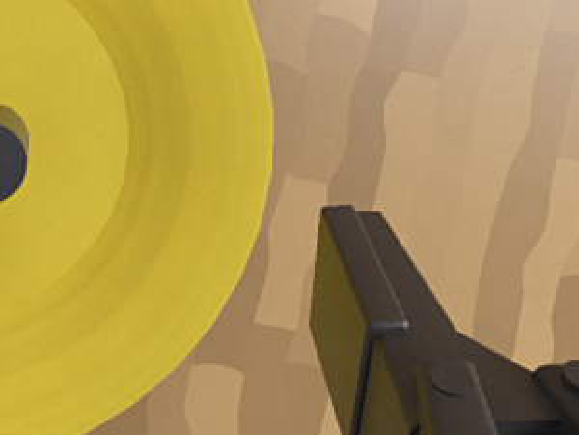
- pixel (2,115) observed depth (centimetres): 20
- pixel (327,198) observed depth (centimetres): 26
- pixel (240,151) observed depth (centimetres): 23
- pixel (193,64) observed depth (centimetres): 22
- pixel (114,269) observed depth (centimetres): 24
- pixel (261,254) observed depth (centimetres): 26
